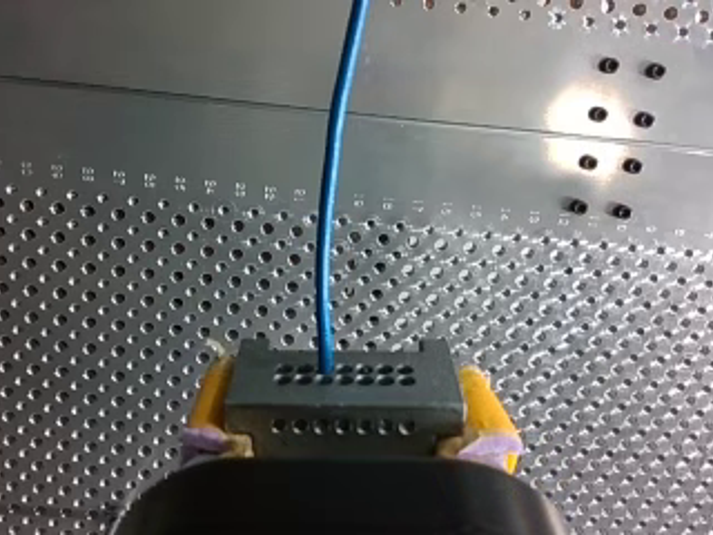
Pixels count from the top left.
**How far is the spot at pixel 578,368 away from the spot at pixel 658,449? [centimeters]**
Around 9.6 centimetres

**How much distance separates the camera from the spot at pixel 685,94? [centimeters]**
Around 43.9 centimetres

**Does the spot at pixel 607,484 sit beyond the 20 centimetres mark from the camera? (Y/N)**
Y

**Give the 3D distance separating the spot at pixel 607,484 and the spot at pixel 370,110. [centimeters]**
Around 33.7 centimetres

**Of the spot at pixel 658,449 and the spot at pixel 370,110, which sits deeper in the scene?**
The spot at pixel 658,449

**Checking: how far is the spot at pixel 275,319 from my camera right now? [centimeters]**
Around 47.2 centimetres

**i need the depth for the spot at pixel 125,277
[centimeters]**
Around 45.9 centimetres

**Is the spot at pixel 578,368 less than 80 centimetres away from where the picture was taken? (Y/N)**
Y

